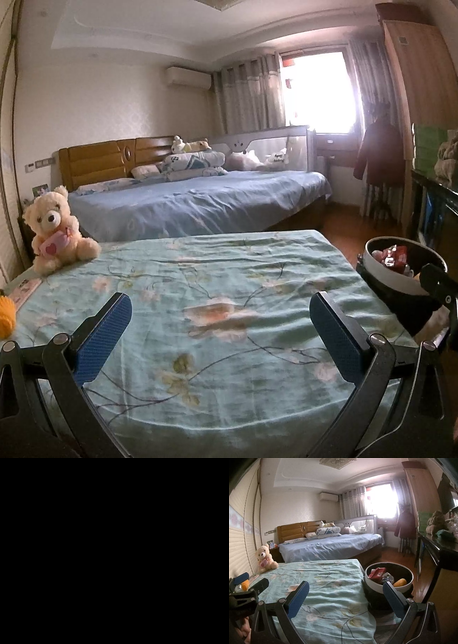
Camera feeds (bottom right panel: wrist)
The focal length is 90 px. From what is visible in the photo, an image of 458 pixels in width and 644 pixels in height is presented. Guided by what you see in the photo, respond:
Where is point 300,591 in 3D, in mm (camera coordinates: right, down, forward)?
(-50, 40, 84)

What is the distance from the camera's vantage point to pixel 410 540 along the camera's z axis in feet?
5.976

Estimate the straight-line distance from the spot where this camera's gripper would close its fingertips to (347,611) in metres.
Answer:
0.127

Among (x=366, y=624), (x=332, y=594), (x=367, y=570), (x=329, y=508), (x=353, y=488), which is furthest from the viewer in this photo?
(x=329, y=508)

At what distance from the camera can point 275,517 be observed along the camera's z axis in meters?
1.808

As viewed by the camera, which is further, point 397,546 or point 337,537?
point 397,546

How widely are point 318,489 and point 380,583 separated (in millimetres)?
3389

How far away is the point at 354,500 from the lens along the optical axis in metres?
2.700

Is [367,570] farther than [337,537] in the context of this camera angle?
No

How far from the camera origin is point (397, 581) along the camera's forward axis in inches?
10.82

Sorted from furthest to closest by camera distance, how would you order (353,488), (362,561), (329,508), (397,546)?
(329,508) → (353,488) → (397,546) → (362,561)

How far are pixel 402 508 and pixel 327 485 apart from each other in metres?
2.636

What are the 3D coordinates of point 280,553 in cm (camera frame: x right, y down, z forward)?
(-166.6, -6.1, 183.7)

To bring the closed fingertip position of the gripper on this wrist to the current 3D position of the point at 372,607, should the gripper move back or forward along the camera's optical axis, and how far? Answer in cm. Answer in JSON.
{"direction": "forward", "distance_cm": 9.0}

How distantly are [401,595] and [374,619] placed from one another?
0.513ft

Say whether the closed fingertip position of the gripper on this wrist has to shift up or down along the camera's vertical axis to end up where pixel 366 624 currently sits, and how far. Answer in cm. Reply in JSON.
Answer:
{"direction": "down", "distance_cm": 12.1}

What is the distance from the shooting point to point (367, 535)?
5.140ft

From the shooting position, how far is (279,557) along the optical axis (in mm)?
1822

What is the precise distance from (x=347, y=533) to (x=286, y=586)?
2304mm

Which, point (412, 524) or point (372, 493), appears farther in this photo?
point (372, 493)

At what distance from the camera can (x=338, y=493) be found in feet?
9.813

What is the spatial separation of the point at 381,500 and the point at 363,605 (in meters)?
3.038

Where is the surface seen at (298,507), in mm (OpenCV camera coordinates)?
(-1523, -1598, 2266)

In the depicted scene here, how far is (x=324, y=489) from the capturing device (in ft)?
8.072

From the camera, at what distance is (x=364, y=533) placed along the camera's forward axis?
81.88 inches

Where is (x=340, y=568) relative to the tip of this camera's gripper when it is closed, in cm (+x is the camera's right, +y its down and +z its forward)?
(-2.6, 2.5, 32.5)

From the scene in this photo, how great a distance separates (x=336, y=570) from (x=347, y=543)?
27.29 inches
